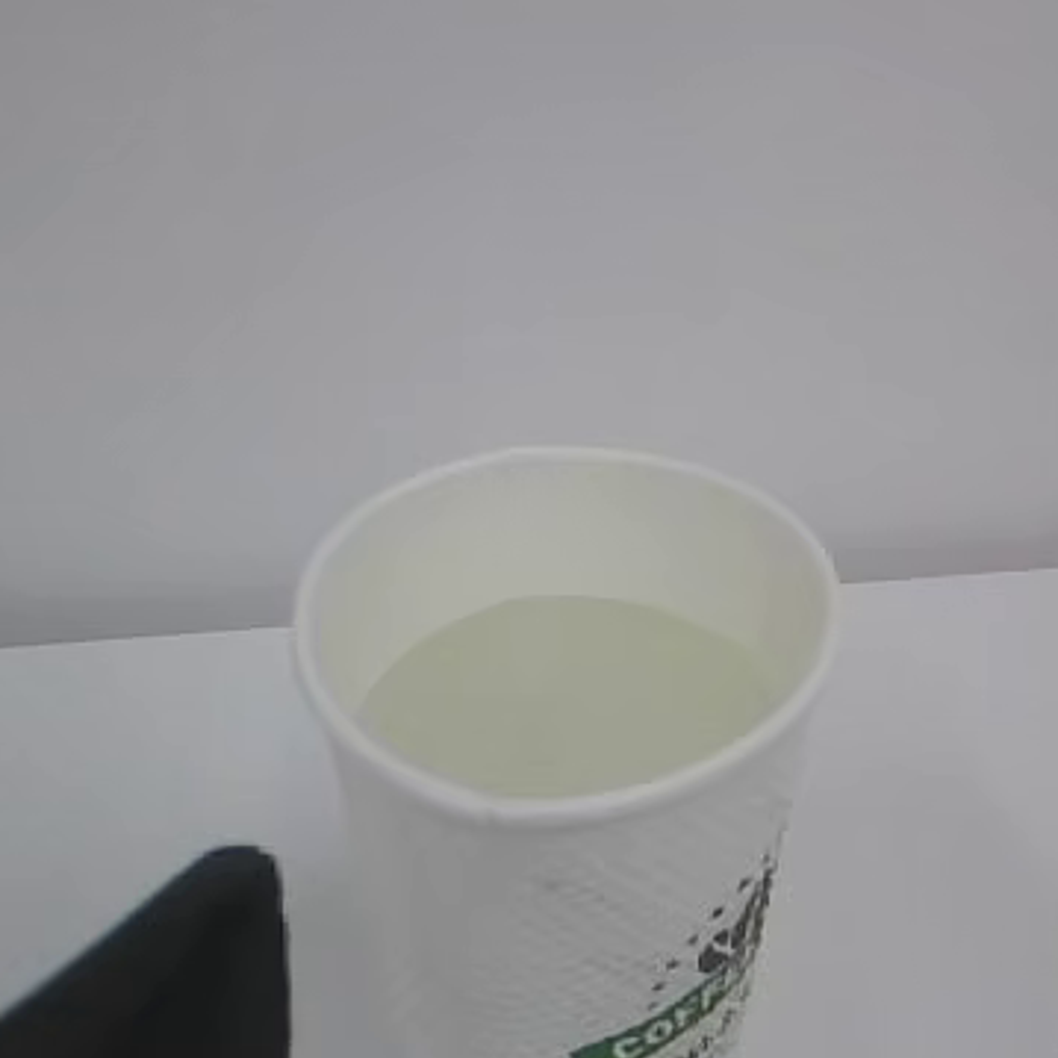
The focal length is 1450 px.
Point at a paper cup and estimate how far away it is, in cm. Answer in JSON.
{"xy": [570, 941], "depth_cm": 19.5}
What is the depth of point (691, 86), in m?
0.346
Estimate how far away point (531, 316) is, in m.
0.375
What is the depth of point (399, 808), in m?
0.184
